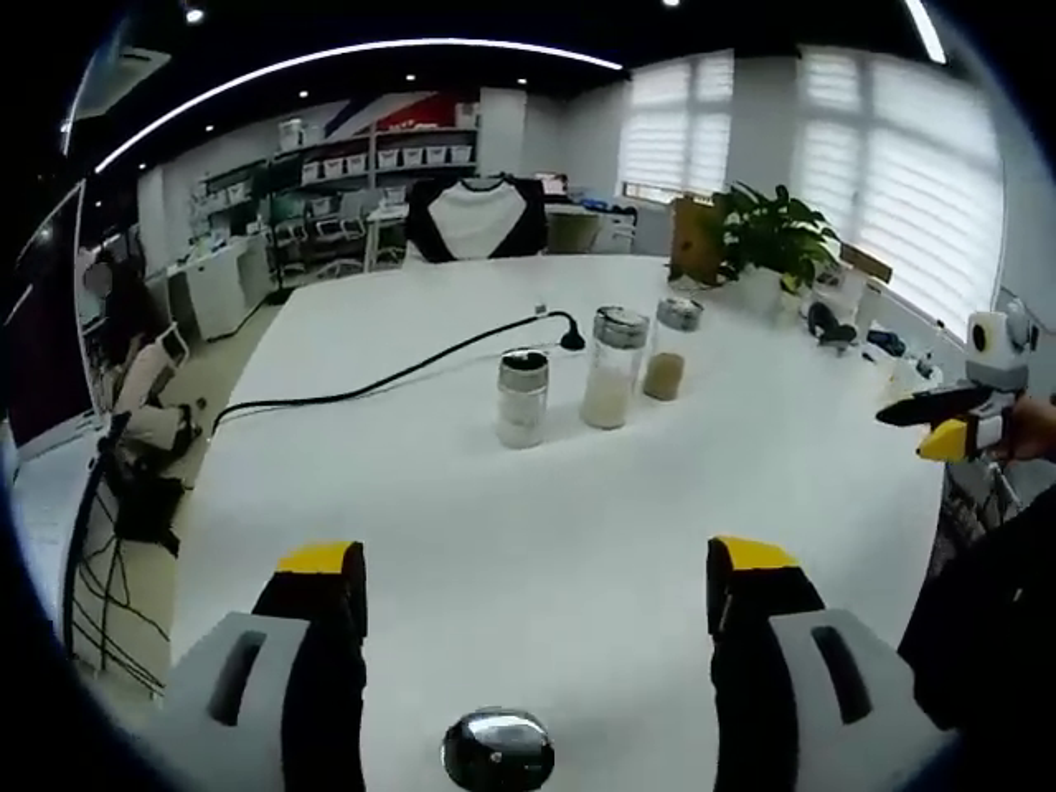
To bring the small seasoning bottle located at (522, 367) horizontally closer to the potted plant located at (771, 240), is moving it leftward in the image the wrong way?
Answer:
Yes.
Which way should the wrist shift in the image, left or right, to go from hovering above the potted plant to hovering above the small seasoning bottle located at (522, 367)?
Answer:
Left.
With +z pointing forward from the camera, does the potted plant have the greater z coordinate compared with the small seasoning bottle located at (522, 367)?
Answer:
Yes.
